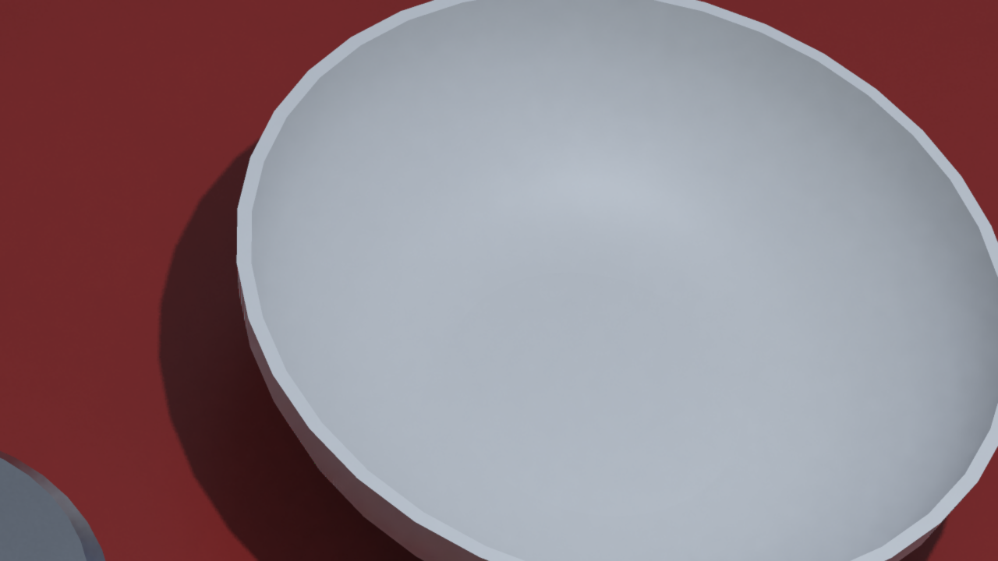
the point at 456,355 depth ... 73.9 cm
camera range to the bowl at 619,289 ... 75.9 cm
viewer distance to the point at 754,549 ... 71.5 cm
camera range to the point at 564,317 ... 75.1 cm
